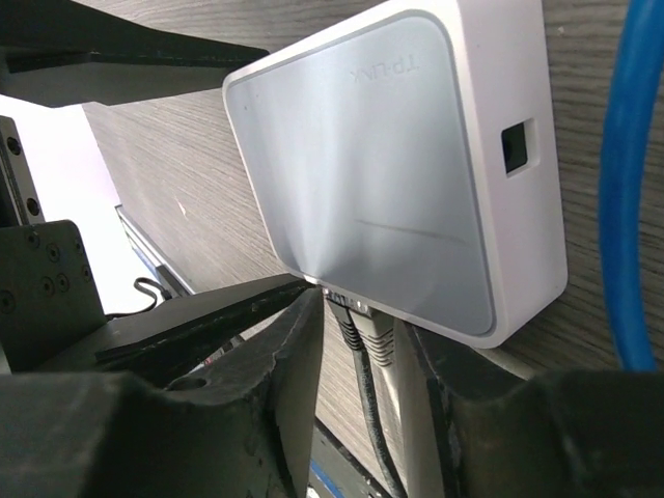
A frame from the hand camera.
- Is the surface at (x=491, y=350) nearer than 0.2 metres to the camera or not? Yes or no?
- yes
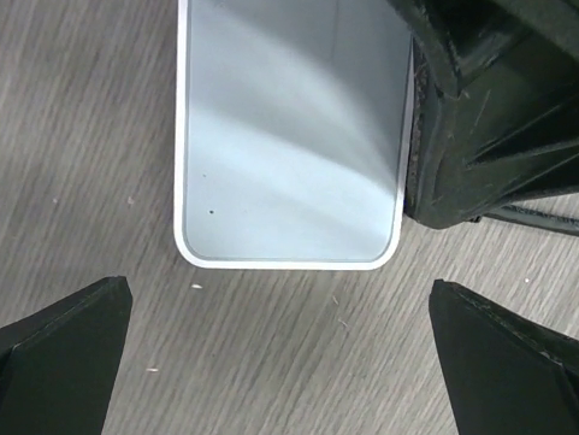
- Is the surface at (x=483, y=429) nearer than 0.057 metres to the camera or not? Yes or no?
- no
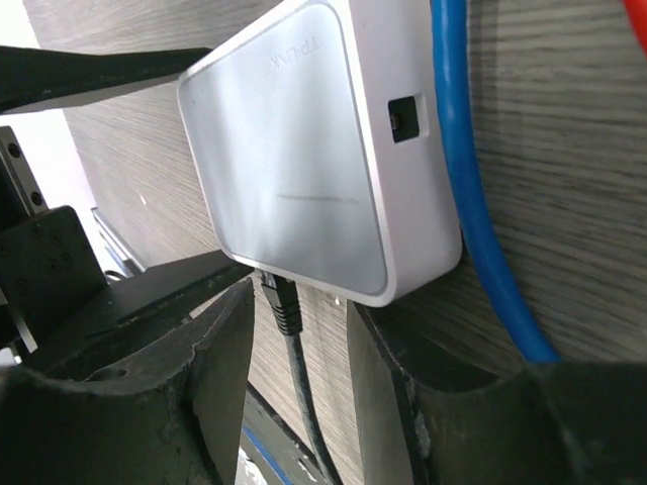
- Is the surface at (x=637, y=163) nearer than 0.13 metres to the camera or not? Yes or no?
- yes
